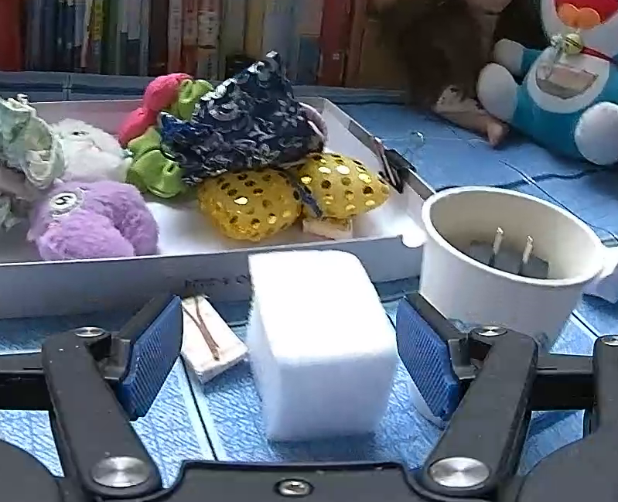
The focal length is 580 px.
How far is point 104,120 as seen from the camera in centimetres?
44.1

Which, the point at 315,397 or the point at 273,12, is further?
the point at 273,12

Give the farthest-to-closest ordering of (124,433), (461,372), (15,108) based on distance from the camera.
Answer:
(15,108)
(461,372)
(124,433)

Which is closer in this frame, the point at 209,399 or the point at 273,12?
the point at 209,399

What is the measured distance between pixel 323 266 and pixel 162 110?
221 mm

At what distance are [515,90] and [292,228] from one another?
13.19 inches

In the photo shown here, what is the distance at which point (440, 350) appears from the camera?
4.32 inches

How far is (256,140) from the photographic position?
33.2cm

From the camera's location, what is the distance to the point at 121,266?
0.26 meters

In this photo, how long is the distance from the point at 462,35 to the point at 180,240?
1.337 feet

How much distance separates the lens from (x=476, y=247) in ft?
0.81

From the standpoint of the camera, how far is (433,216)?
233 millimetres

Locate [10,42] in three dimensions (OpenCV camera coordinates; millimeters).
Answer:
(-292, -194, 482)

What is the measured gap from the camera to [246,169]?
0.35m

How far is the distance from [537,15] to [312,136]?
0.41 meters

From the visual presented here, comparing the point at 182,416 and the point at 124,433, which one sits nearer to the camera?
the point at 124,433

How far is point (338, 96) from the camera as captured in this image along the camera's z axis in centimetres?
63.2

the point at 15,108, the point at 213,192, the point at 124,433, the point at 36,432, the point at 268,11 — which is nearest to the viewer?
the point at 124,433

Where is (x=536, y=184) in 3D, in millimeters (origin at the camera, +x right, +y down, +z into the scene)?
(201, -54, 481)

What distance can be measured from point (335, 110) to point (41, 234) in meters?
0.29

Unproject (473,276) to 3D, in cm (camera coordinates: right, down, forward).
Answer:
(5.8, 1.0, 20.0)

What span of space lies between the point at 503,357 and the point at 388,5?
0.59 meters

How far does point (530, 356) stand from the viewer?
3.71 inches
